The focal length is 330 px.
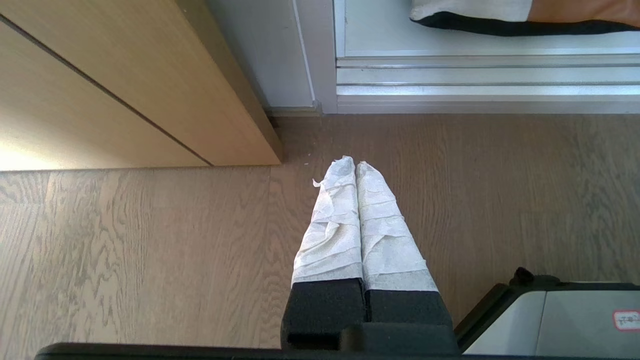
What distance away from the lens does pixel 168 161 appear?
0.694 m

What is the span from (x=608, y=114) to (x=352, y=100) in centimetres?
58.0

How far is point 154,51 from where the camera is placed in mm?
319

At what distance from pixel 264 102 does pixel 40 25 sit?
41.4 cm

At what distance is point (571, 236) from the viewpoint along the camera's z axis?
0.684m

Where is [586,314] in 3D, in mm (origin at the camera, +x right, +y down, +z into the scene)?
(336, 167, 413)

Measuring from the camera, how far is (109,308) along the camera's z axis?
2.289ft

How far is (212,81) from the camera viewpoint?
0.374 meters

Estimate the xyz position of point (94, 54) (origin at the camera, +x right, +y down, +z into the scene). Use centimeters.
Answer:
(-22.7, -13.0, 32.5)

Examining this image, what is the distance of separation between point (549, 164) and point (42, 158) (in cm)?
108.1

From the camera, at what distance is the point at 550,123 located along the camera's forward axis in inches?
29.13

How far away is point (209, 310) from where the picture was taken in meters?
0.682

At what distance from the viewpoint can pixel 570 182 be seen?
709 millimetres

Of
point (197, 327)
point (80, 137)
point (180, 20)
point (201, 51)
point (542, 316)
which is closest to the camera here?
point (180, 20)

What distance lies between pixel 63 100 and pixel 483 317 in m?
0.631

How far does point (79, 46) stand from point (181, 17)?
12.3 cm

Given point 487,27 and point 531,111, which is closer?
point 487,27

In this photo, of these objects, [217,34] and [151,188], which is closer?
[217,34]

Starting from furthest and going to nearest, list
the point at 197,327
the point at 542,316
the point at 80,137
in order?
the point at 197,327
the point at 80,137
the point at 542,316

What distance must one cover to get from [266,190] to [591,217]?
70.0cm

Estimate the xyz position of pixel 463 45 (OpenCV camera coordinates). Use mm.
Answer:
(309, -301, 708)

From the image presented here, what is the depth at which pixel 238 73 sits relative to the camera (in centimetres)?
41.8

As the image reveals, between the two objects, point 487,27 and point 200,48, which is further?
point 487,27
